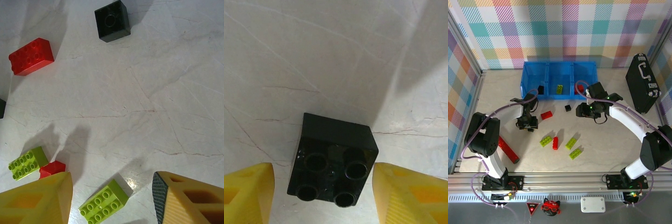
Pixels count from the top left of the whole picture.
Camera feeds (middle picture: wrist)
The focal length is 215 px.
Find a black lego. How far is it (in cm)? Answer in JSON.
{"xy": [333, 161], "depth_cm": 8.4}
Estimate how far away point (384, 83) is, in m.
0.094
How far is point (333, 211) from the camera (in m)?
0.124
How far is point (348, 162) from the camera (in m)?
0.081
